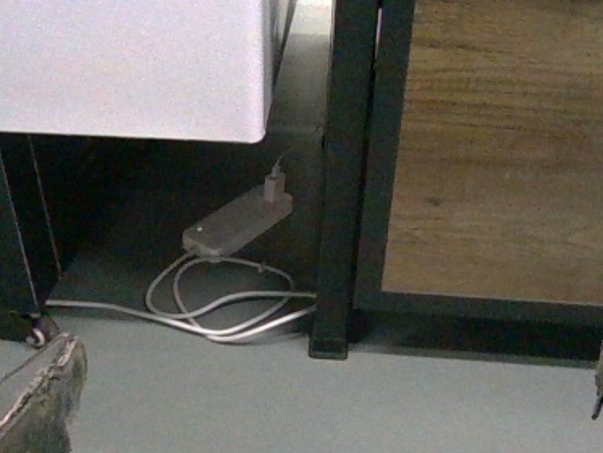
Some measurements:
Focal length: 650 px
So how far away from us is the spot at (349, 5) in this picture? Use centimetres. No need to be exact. 62
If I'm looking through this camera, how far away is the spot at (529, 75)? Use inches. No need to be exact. 25
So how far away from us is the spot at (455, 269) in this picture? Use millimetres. 777
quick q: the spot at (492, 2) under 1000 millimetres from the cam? Yes.
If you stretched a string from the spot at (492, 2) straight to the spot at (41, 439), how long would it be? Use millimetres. 621
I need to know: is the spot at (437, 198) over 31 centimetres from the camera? Yes.
